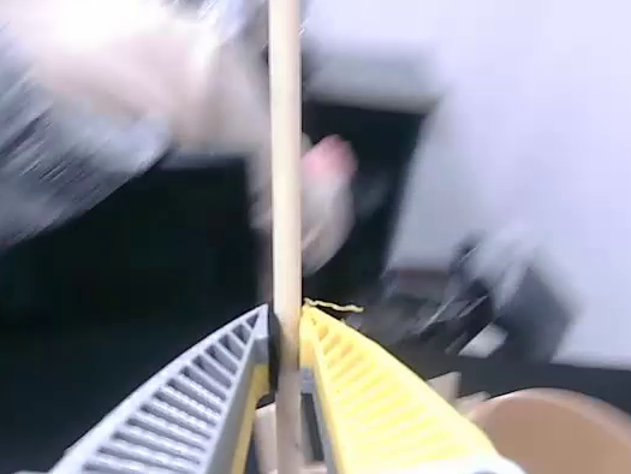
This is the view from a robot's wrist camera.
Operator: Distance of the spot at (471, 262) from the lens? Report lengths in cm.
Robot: about 177.0 cm
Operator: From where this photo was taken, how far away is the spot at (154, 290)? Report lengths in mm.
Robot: about 533 mm
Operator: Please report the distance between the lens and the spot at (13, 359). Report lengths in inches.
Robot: about 17.9 in
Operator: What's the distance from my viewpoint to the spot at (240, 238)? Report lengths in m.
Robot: about 0.545 m
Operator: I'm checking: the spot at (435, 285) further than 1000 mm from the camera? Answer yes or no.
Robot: yes
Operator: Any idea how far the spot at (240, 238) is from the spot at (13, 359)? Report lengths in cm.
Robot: about 22.0 cm
